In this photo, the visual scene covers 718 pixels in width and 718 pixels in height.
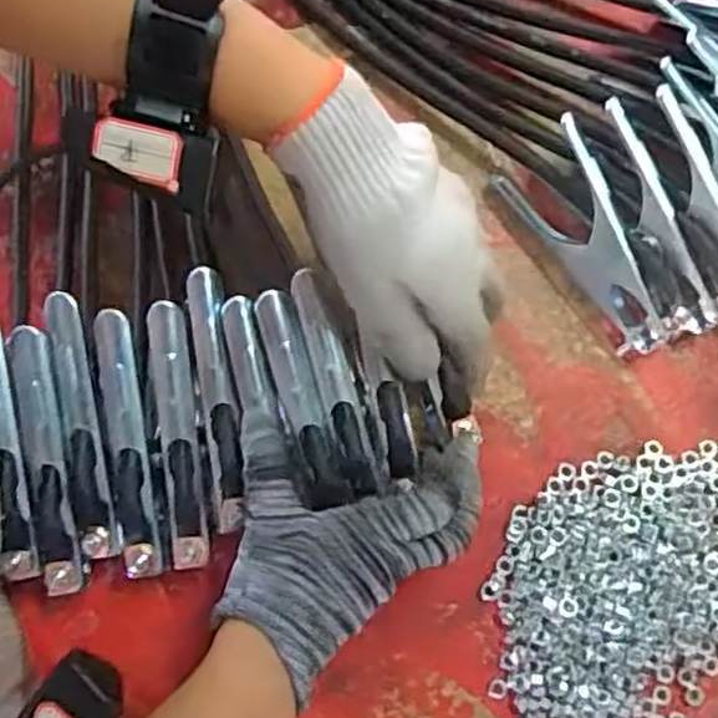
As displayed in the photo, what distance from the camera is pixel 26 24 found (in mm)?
354

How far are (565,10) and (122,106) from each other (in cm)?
29.9

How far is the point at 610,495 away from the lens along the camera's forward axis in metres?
0.451

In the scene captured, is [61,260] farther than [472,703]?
Yes

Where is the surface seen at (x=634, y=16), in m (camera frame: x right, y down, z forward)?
(0.172, -0.213, 0.509)

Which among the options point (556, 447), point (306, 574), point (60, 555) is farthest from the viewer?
point (556, 447)

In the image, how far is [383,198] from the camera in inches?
14.30

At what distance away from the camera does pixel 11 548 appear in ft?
1.362

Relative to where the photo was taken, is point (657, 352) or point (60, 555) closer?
point (60, 555)

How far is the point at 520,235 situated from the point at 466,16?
5.75 inches

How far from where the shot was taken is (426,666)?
0.442 m

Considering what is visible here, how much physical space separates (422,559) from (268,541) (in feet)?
0.245

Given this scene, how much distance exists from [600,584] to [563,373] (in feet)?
0.395

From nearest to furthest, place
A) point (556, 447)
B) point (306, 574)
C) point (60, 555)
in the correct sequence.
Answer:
point (306, 574) → point (60, 555) → point (556, 447)

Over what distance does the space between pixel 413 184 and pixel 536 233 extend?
14.3 cm

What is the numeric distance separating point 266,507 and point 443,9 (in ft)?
1.085

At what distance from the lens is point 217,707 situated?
0.366 meters

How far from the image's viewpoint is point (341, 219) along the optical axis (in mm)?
371

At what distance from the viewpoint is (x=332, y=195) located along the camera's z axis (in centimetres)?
36.5

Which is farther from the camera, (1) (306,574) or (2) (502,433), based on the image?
(2) (502,433)

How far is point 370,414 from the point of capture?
0.436 metres

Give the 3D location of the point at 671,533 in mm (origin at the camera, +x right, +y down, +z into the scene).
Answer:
(173, 97, 444)

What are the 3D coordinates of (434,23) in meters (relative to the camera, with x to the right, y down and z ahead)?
(0.048, -0.210, 0.513)
